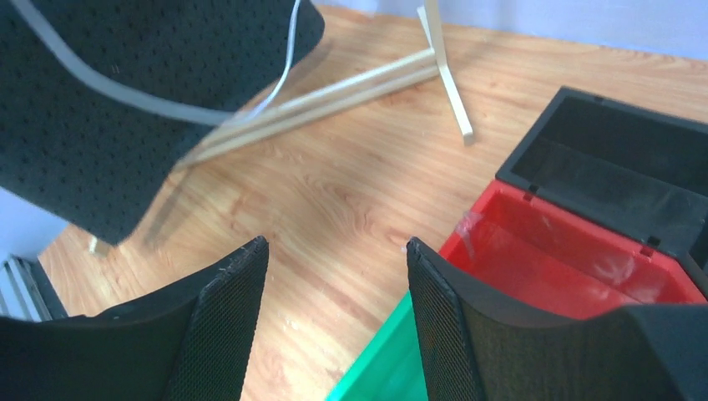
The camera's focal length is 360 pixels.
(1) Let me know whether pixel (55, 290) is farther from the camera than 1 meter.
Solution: No
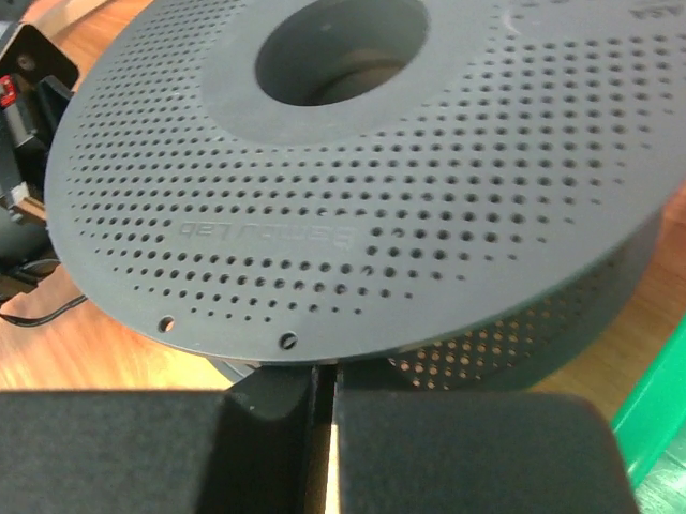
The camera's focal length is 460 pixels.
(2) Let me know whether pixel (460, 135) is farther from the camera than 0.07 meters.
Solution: Yes
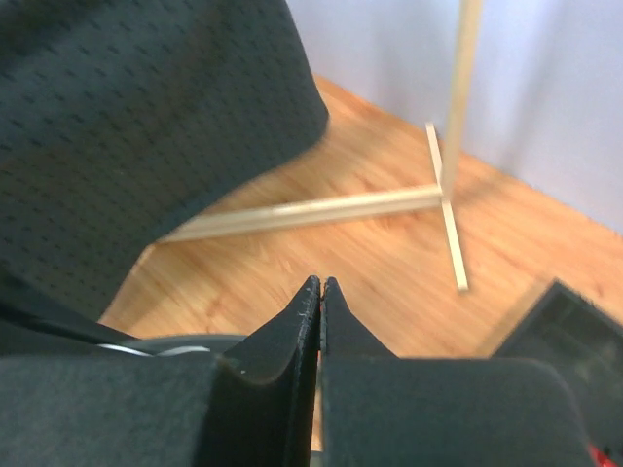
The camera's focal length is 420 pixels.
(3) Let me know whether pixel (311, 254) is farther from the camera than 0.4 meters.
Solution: Yes
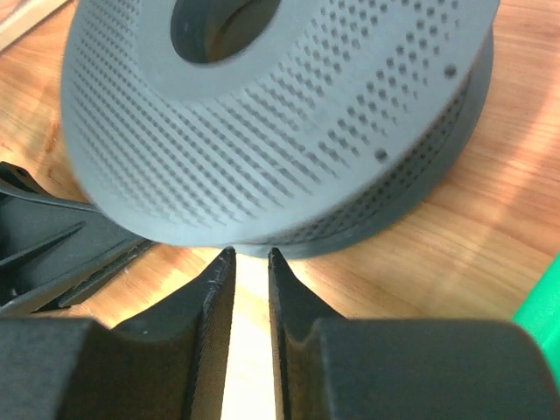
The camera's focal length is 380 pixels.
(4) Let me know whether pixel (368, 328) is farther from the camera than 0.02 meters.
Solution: Yes
